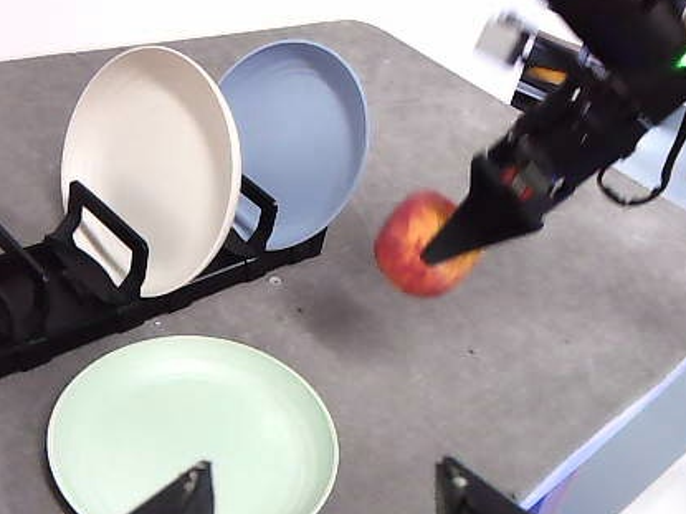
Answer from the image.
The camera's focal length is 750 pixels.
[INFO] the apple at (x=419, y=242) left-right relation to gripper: right
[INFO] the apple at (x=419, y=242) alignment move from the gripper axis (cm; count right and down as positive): 6.9, 5.9
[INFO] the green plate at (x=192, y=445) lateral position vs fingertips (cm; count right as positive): -9.7
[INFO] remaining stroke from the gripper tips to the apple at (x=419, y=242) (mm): 429
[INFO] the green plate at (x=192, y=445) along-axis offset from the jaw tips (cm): 36.8
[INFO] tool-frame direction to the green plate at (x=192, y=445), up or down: down
